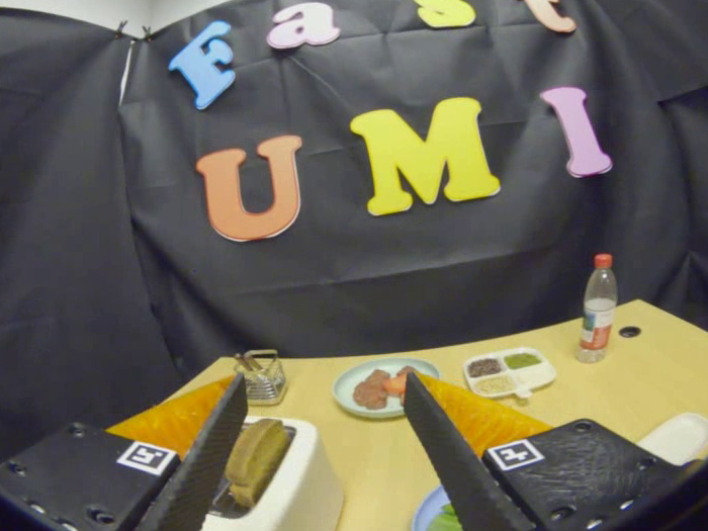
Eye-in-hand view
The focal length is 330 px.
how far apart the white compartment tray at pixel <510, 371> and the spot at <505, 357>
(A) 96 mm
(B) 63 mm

(B)

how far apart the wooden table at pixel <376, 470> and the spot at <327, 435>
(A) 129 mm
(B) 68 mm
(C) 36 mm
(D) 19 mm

(A)

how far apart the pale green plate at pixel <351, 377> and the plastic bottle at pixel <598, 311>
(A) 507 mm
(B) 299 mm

(A)

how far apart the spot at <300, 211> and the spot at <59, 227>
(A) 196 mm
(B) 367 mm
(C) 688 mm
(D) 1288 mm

(C)

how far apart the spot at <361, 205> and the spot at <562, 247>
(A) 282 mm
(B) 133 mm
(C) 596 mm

(C)

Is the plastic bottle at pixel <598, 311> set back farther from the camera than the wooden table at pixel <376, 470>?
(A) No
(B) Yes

(B)

